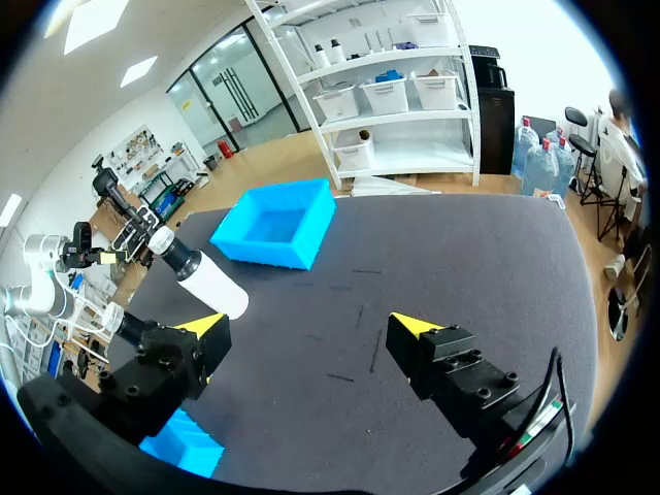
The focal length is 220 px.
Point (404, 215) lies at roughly 0.37 m from the camera.
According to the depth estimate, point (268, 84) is 2.77 m from the camera.
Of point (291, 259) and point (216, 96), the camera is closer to point (291, 259).
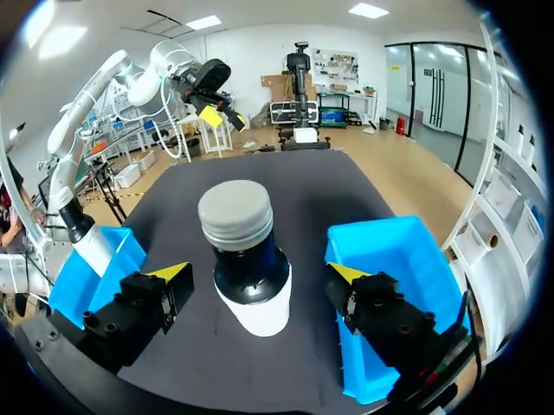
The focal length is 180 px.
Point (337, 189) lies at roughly 0.43 m from the camera.
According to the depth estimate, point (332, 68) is 3.10 m from the camera.
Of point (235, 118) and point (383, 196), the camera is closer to point (235, 118).
